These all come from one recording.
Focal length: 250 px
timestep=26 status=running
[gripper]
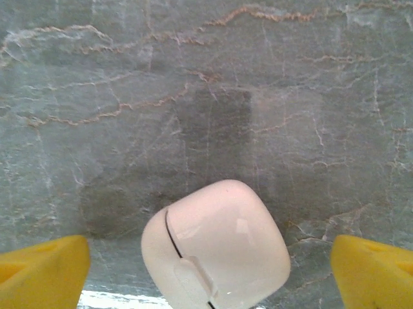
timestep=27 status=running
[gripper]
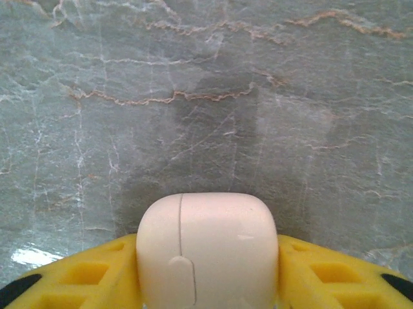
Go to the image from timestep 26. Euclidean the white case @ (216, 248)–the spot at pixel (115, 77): 0.071 meters
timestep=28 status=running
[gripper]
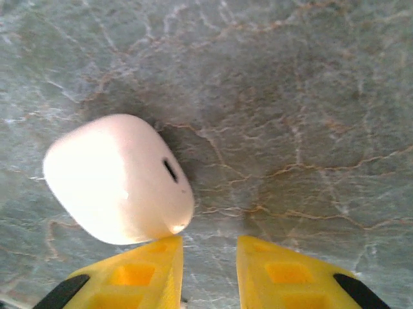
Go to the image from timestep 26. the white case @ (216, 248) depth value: 0.081 meters
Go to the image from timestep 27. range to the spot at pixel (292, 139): 0.088 meters
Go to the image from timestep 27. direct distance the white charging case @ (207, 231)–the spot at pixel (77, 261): 0.037 meters
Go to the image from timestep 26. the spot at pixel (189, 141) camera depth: 0.096 meters
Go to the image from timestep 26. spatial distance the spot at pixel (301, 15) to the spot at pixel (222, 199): 0.071 meters
